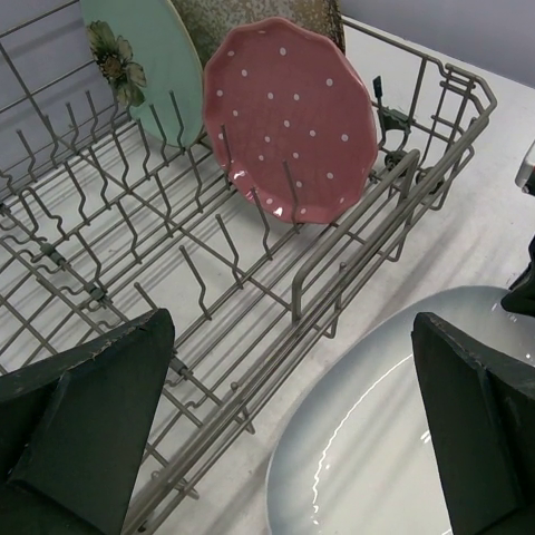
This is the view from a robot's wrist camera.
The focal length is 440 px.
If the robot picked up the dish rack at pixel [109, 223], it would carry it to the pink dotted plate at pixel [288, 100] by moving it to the right in the frame.
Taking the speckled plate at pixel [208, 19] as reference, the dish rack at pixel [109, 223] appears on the left side in the photo.
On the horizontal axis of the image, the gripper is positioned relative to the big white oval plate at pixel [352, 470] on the left.
